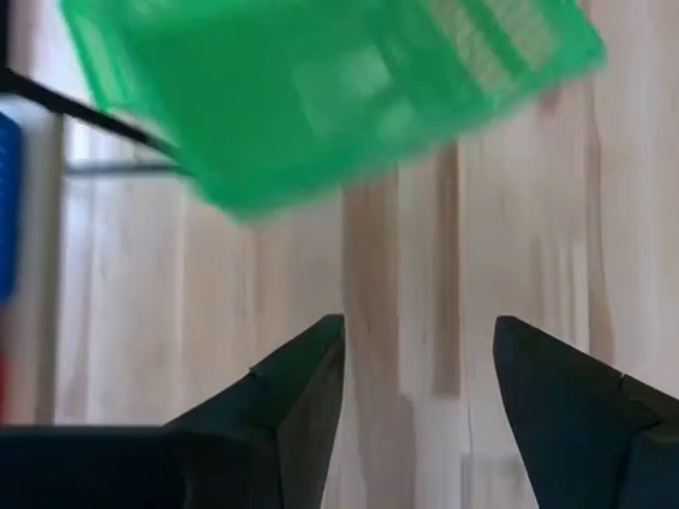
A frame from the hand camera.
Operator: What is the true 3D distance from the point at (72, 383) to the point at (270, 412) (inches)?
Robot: 16.0 inches
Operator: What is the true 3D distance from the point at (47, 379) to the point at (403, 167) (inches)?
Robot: 9.7 inches
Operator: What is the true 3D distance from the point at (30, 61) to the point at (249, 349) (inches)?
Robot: 12.9 inches
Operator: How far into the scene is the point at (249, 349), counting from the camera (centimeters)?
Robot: The point at (249, 349) sits about 35.8 centimeters away.
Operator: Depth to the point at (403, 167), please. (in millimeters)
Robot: The point at (403, 167) sits about 334 millimeters away.
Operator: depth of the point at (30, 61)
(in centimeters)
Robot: I'd say 43.5 centimeters.
